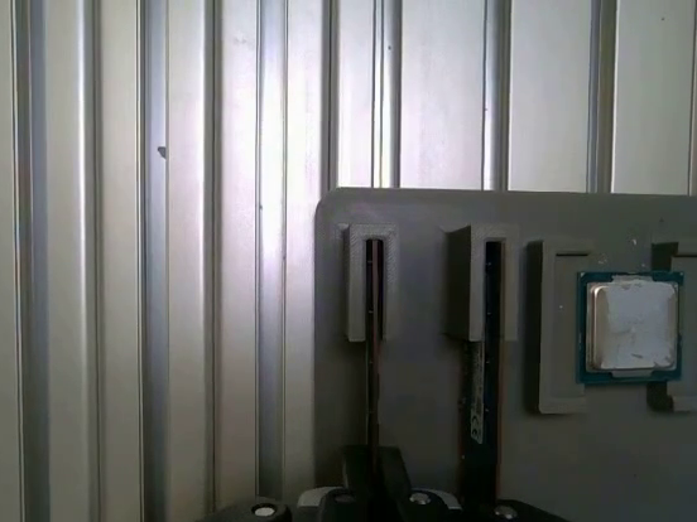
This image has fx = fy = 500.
What's the camera depth reading for the square processor located at 629,334?
Somewhere near 6.3 inches.
0.71 inches: is the square processor located at 629,334 wider than that?
yes
